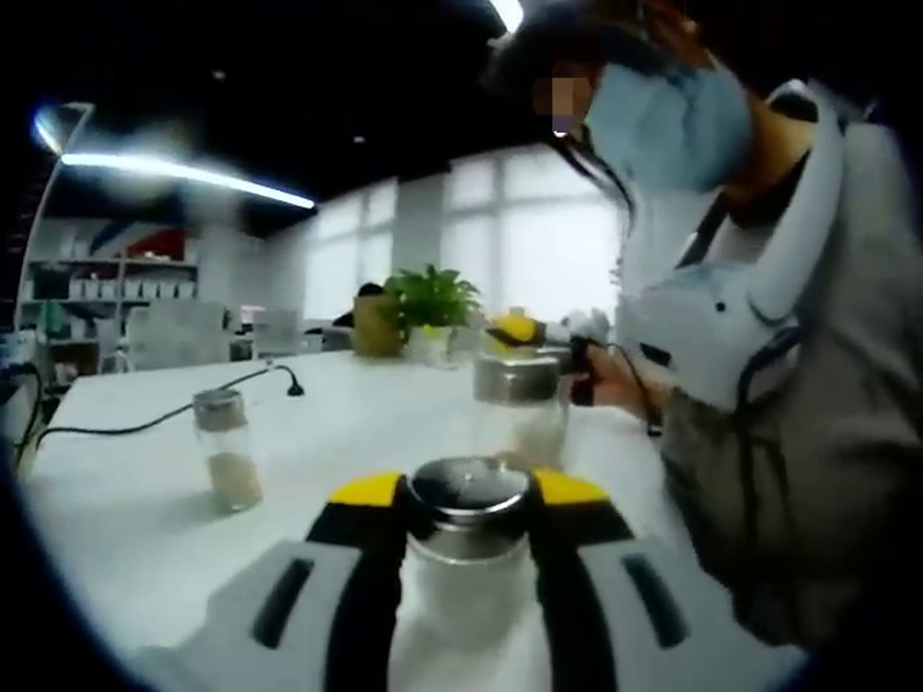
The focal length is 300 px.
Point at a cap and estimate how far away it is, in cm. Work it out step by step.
Location: (505, 381)
Edges: (475, 379), (558, 379)
Span in pixels = 558 − 475 = 83 px
Actual span ≈ 5.2 cm
Depth = focal length × actual span ÷ span in pixels = 300 × 5.2 ÷ 83 = 18.8 cm
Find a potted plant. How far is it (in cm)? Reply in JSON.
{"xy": [434, 302], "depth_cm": 108.2}
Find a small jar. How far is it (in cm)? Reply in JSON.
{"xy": [222, 428], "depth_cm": 15.6}
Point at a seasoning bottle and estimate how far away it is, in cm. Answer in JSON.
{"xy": [472, 570], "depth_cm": 14.1}
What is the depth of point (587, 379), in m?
0.393
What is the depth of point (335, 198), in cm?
373.2
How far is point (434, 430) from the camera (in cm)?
39.2
